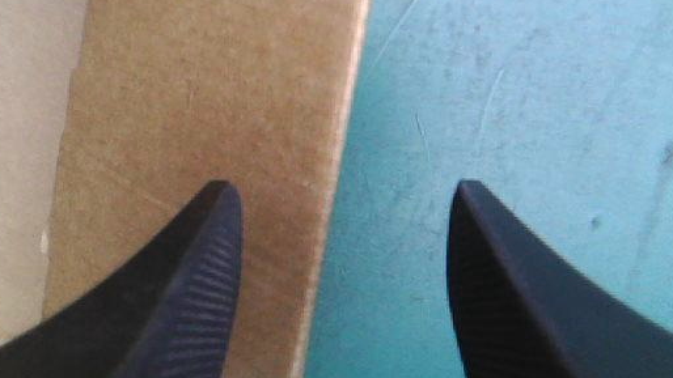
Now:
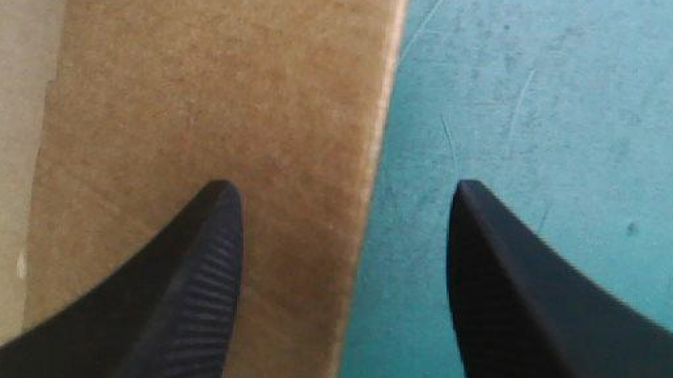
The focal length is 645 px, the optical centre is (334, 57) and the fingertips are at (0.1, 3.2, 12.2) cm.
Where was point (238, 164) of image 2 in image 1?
[230, 133]
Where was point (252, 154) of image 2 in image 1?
[241, 123]
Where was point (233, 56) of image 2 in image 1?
[226, 35]
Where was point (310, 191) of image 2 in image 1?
[289, 152]
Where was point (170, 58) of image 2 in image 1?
[174, 40]
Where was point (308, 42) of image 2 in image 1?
[289, 18]
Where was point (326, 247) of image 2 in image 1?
[302, 202]
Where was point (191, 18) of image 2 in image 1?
[192, 3]
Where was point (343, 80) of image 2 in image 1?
[318, 50]
